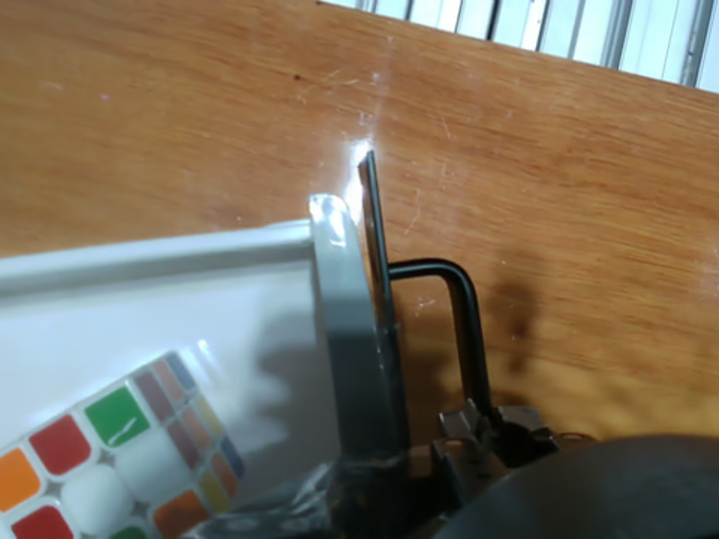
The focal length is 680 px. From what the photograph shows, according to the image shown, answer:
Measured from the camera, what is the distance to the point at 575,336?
37.5 cm

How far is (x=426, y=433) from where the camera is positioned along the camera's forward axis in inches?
14.49

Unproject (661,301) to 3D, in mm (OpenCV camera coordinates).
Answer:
(168, 18, 377)

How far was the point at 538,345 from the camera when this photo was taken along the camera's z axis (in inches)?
14.74

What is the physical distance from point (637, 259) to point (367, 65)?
18.3cm

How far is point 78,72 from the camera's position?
0.360m

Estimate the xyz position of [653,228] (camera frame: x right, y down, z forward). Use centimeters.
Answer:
(16.4, -2.3, 37.5)

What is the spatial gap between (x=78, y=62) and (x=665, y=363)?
357mm

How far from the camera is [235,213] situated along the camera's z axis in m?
0.366

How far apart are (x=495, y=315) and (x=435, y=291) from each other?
0.118 ft

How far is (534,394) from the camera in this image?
375mm

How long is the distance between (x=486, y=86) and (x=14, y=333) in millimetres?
260

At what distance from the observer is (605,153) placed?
14.70 inches

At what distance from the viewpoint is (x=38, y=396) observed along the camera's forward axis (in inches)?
9.47
